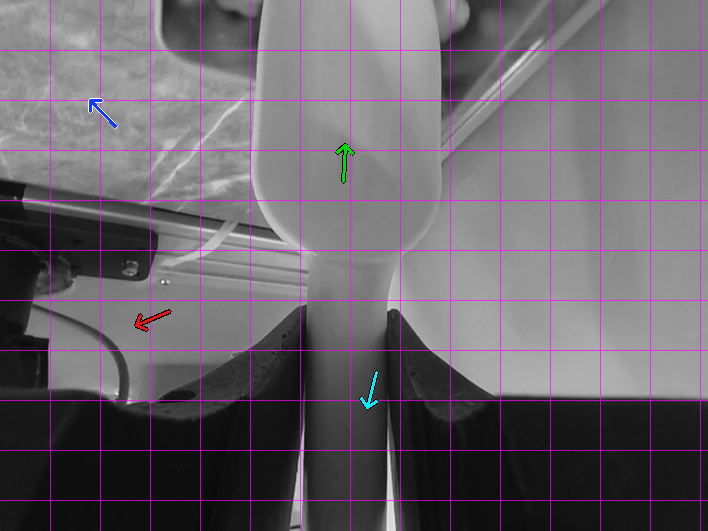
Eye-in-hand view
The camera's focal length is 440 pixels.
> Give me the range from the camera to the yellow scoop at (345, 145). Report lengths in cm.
~12.0 cm.
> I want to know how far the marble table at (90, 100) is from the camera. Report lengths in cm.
~20.9 cm.
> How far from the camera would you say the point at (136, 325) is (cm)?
~46.5 cm.
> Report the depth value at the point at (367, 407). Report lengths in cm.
~11.5 cm.
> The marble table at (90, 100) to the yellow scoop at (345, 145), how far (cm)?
~16.3 cm.
